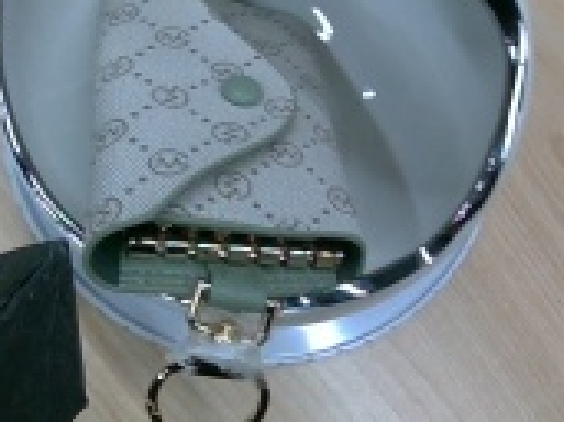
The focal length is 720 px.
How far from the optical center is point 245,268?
0.16m

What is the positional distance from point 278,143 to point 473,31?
0.176ft

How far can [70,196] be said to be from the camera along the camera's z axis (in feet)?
0.58

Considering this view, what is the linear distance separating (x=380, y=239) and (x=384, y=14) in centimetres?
7.0

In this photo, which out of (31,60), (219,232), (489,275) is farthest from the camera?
(489,275)

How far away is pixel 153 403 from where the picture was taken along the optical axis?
23.1 cm

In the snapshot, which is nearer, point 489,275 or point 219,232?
point 219,232

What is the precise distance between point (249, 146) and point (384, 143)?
64 millimetres

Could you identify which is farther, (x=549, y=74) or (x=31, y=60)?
(x=549, y=74)

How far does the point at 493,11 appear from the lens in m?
0.16

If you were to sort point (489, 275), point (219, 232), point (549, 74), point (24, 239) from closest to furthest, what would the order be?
point (219, 232)
point (24, 239)
point (489, 275)
point (549, 74)

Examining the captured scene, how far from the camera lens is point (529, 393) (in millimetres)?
255

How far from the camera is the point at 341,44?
0.22 m

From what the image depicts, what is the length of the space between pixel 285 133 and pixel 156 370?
0.10 meters

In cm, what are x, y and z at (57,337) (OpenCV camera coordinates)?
(-2.7, 1.5, 8.8)

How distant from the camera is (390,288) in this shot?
0.16 meters

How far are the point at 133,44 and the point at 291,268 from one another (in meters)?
0.07

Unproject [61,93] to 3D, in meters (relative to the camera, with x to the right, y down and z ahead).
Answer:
(-0.057, -0.030, 0.191)

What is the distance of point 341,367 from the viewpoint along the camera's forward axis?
0.25m

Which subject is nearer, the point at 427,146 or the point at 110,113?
the point at 110,113

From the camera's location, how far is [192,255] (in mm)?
159

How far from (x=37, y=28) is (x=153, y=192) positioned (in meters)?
0.07

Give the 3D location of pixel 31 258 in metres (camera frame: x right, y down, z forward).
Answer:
(-0.029, 0.006, 0.087)
